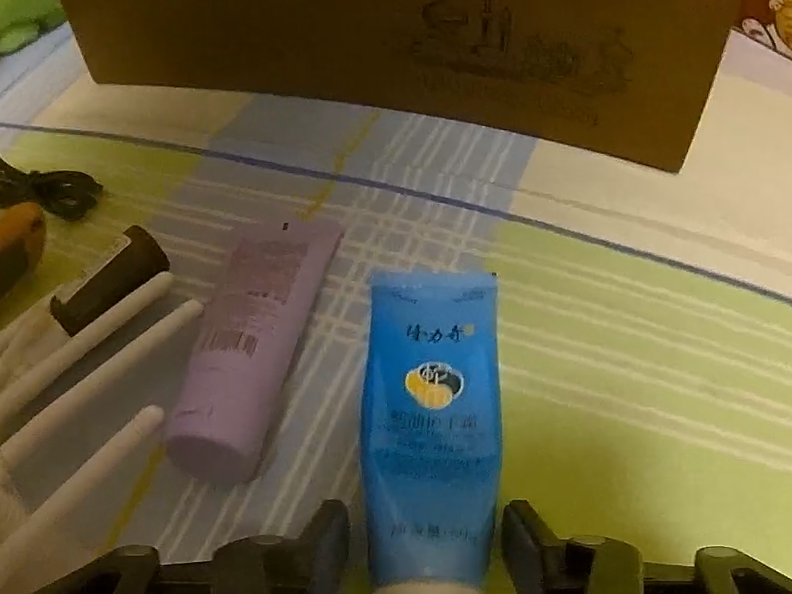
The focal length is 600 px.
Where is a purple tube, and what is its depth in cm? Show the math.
Pixel: (255, 331)
Edge pixels: (200, 327), (296, 361)
Span in the image = √((296 − 200)² + (361 − 327)²) = 102 px
Real span ≈ 3.3 cm
Distance from the camera = focal length × real span ÷ span in the image = 600 × 3.3 ÷ 102 = 19.4 cm
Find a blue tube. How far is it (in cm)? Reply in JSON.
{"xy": [431, 427], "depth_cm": 13.5}
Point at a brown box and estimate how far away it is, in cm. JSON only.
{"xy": [395, 12], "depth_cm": 21.7}
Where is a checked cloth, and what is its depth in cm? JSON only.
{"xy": [667, 379], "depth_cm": 19.4}
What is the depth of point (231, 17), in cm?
23.8
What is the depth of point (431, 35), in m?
0.223
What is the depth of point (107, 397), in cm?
19.4
